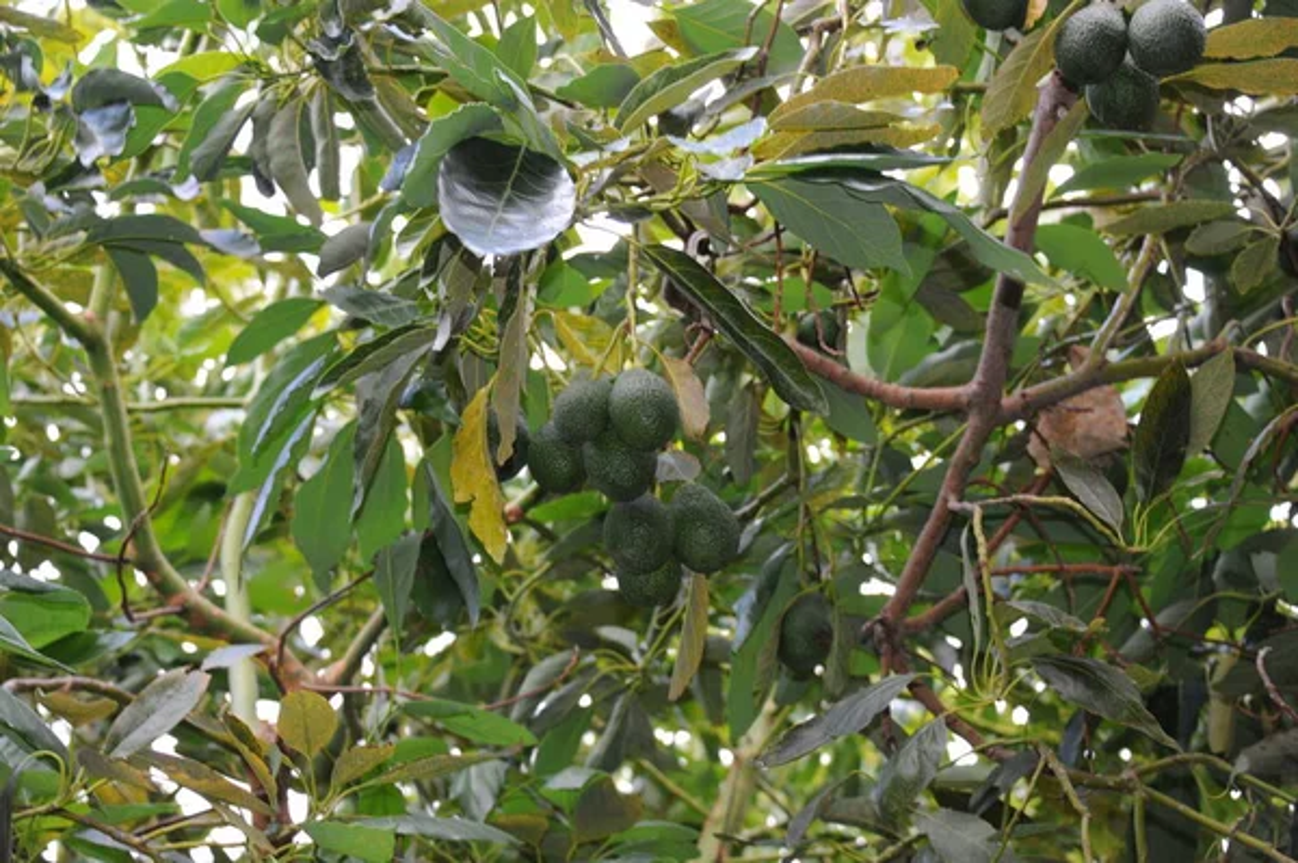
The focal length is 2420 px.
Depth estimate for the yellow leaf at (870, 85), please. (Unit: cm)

It's about 211.1 centimeters away.

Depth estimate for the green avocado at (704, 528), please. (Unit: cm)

It's about 226.6 centimeters away.

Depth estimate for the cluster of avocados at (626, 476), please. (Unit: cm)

It's about 218.3 centimeters away.

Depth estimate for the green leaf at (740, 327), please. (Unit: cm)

It's about 215.5 centimeters away.

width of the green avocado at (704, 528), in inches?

It measures about 2.3 inches.

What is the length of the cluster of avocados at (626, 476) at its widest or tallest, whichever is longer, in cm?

It comes to about 21.0 centimeters.

